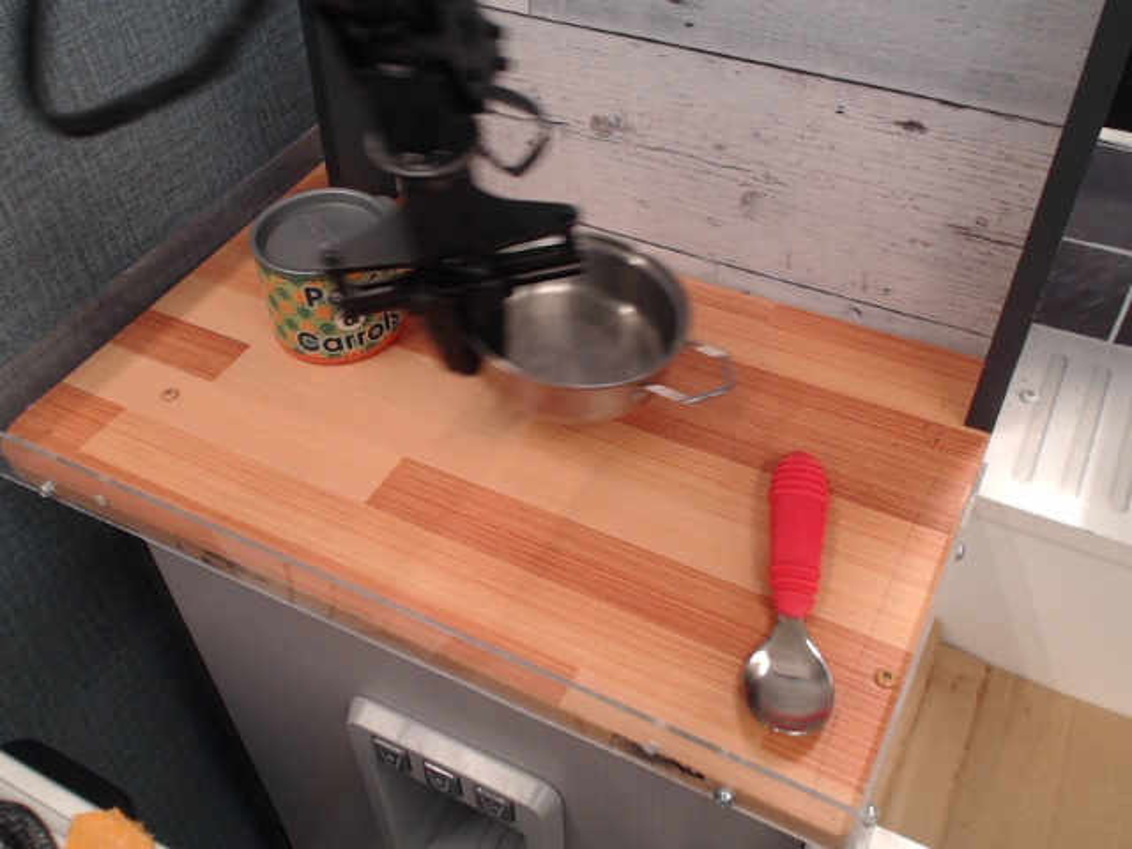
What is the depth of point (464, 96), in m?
0.37
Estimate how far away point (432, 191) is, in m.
0.39
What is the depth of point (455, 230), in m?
0.40
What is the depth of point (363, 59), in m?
0.35
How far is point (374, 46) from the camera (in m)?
0.36
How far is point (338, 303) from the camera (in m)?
0.42
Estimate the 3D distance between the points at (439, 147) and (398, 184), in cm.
2.3
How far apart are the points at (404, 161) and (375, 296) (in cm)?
6.9
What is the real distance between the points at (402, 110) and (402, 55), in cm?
1.8
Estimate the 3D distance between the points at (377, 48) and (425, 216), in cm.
6.2
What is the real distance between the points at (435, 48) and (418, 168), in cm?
4.0
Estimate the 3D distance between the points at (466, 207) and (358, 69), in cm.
6.1
